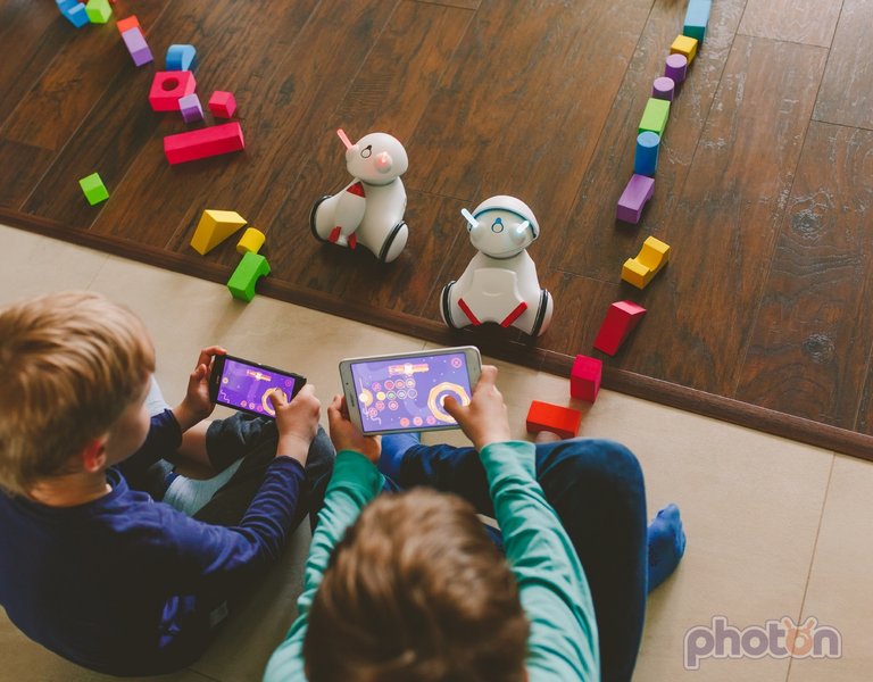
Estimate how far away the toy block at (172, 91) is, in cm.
188.0
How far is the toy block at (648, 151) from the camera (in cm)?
159.1
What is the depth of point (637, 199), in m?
1.593
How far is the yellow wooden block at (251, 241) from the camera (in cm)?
166.6
